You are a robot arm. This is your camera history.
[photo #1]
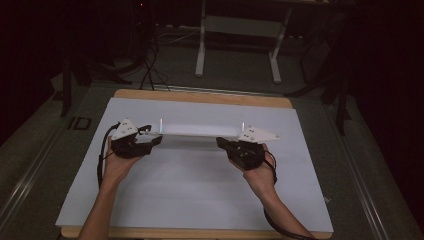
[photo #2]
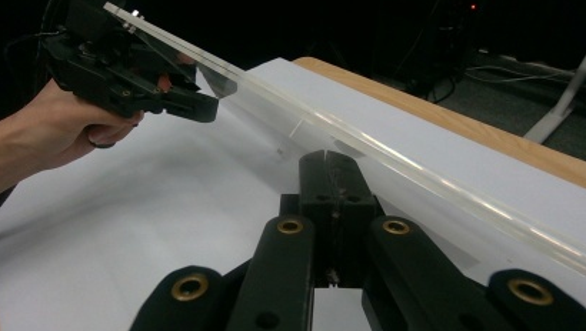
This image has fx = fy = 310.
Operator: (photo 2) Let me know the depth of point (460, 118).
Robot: 46.7 centimetres.
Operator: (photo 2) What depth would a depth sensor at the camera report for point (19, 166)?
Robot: 27.8 centimetres.
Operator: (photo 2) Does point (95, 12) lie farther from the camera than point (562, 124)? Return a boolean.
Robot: False
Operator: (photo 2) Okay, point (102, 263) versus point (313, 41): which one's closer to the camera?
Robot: Point (102, 263).
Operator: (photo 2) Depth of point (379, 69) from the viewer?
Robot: 158.5 centimetres.
